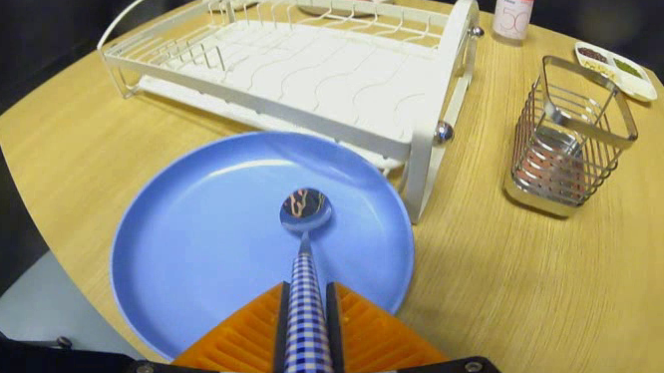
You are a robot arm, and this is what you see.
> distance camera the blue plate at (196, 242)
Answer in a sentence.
Looking through the camera, the blue plate at (196, 242) is about 0.204m away.
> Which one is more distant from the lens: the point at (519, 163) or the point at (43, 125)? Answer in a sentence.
In terms of distance to the camera, between the point at (519, 163) and the point at (43, 125) the larger belongs to the point at (43, 125).
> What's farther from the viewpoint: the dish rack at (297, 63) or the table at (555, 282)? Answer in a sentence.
Between the dish rack at (297, 63) and the table at (555, 282), the object deeper in the scene is the dish rack.
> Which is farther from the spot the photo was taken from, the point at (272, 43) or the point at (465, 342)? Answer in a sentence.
Between the point at (272, 43) and the point at (465, 342), the one lying at greater depth is the point at (272, 43).
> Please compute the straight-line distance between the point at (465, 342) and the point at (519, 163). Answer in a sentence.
distance from the point at (465, 342) to the point at (519, 163) is roughly 0.145m
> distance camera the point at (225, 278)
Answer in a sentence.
The point at (225, 278) sits 0.191m from the camera.
